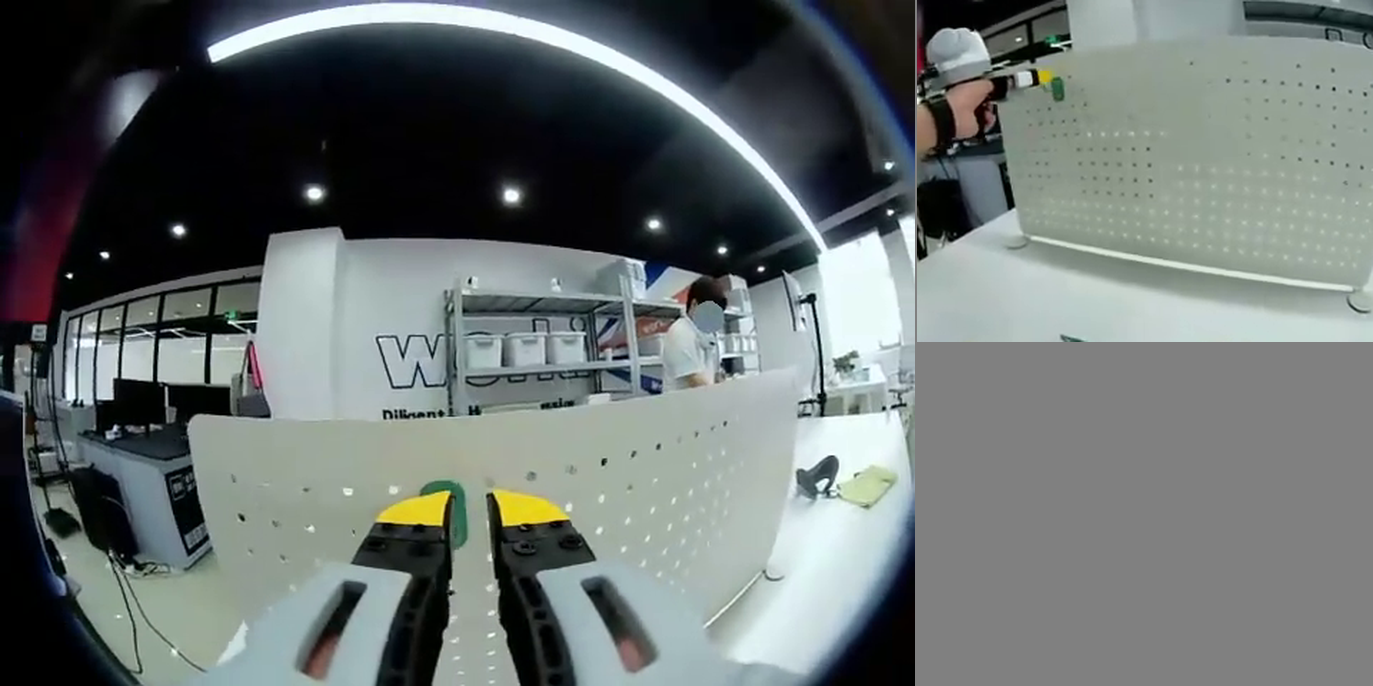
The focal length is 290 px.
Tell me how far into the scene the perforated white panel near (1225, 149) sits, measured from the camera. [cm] 42.0
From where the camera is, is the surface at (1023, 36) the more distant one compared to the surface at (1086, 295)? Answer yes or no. yes
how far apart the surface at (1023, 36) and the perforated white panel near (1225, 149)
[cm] 429.2
